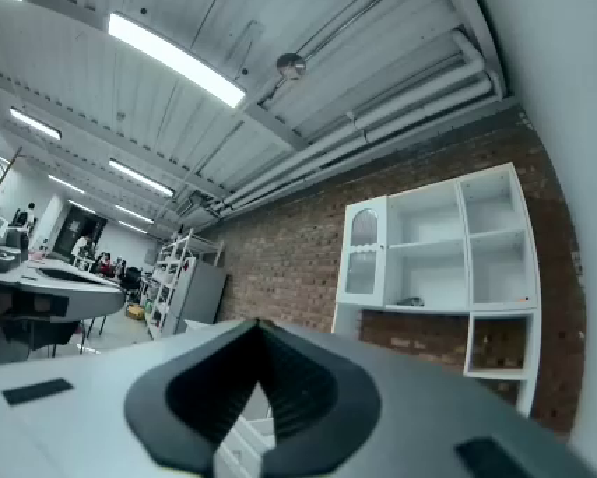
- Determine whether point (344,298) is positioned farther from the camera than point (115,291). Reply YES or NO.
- YES
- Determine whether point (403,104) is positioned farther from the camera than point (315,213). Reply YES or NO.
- NO
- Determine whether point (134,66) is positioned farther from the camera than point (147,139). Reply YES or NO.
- NO
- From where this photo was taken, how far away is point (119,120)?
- 1.97 meters
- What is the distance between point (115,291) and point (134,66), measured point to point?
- 2.50 meters
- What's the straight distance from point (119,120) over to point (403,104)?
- 3.29 meters
